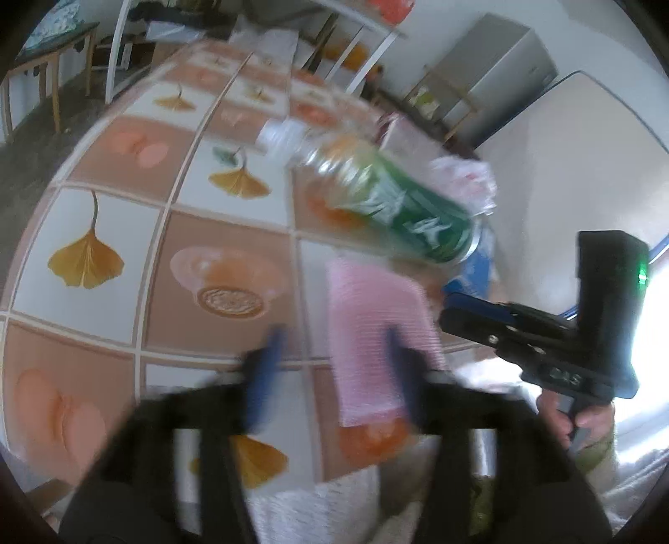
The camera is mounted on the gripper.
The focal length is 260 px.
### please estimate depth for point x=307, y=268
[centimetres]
approx. 18.8 cm

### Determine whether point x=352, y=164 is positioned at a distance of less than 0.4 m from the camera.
yes

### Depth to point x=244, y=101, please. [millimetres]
approx. 269 mm

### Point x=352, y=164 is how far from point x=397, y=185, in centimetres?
approx. 4.5 cm

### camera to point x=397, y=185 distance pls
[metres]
approx. 0.207 m

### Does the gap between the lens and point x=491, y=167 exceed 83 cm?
yes

